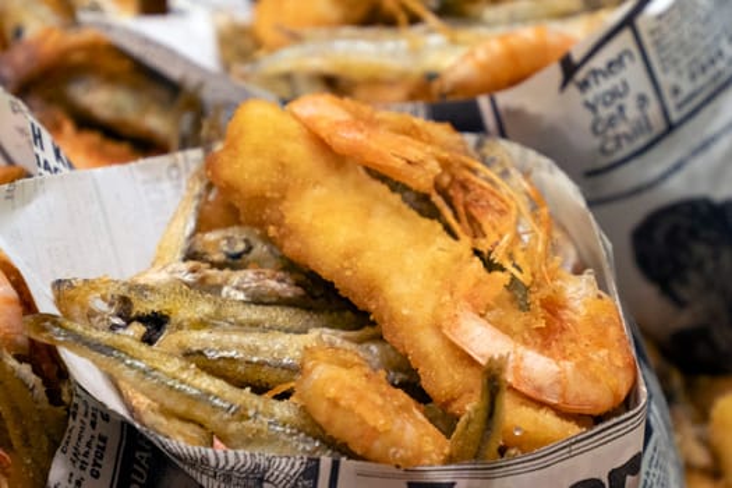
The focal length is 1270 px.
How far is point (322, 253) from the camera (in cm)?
33.9
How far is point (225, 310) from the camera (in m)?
0.337
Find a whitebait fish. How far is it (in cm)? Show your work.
Location: (188, 389)
Endpoints: (24, 319), (331, 453)
Apparent span = √((331 - 24)² + (453 - 319)²) = 335 px
Real span ≈ 8.0 cm
Distance from the camera = focal length · real span / apparent span = 1270 · 8.0 / 335 = 30.3 cm
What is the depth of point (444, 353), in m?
0.318
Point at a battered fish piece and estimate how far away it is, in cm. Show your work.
Location: (357, 248)
Endpoints: (232, 123), (480, 366)
Apparent span = √((480 - 232)² + (366 - 123)²) = 347 px
Real span ≈ 9.4 cm
Distance from the camera = focal length · real span / apparent span = 1270 · 9.4 / 347 = 34.4 cm
